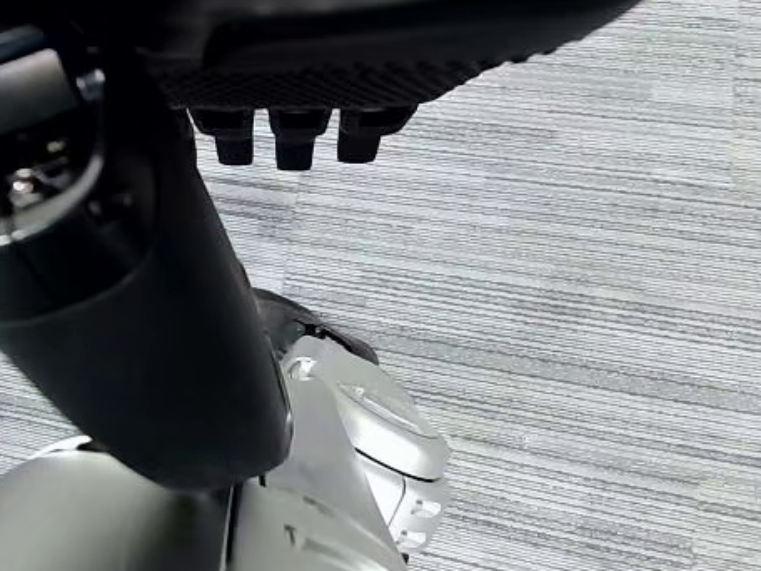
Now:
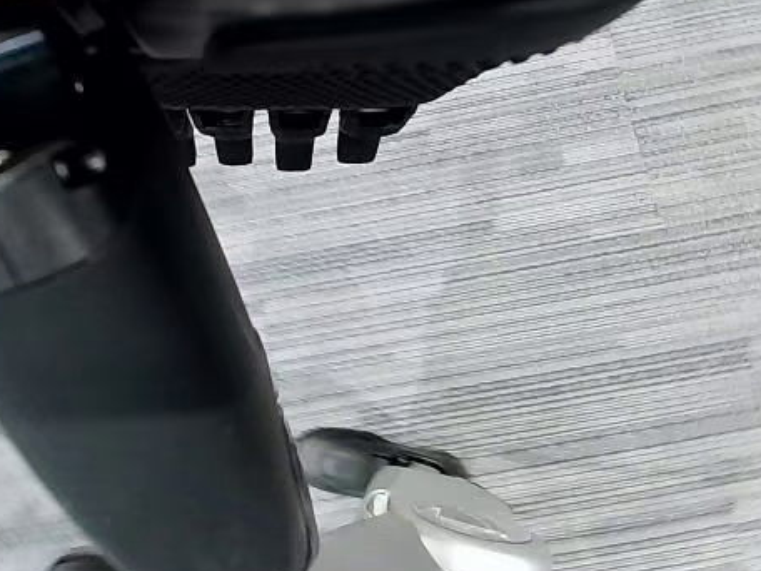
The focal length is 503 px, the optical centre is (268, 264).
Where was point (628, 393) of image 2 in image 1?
[633, 336]
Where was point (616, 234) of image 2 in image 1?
[678, 180]
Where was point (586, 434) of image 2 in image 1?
[575, 361]
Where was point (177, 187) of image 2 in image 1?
on the gripper
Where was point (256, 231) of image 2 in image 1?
hidden
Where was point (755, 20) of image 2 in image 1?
out of view
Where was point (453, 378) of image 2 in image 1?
[463, 267]
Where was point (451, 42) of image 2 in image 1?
on the gripper
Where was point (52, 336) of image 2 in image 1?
on the gripper
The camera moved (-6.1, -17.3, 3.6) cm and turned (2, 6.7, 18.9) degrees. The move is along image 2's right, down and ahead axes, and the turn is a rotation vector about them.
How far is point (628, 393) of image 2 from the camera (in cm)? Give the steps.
In image 1: (633, 336)
Lens distortion: small
Without the rotation = (633, 336) rotated by (-2, -6.7, -18.9) degrees = (557, 243)
Disparity in y = 243 − 393 = -150 px
Pixels from centre = 243 − 264 = -21 px
Depth = (focal length × move down − pixels from centre × move ahead) ÷ disparity = (503 × (-17.3) − (-21) × 3.6) ÷ (-150) = (-8701.9 − (-75.6)) ÷ (-150) = -8626.3 ÷ (-150) = 57.5 cm
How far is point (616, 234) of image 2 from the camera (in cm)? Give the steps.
In image 1: (678, 180)
Lens distortion: small
Without the rotation = (678, 180) rotated by (-2, -6.7, -18.9) degrees = (545, 95)
Disparity in y = 95 − 234 = -139 px
Pixels from centre = 95 − 264 = -169 px
Depth = (focal length × move down − pixels from centre × move ahead) ÷ disparity = (503 × (-17.3) − (-169) × 3.6) ÷ (-139) = (-8701.9 − (-608.4)) ÷ (-139) = -8093.5 ÷ (-139) = 58.2 cm
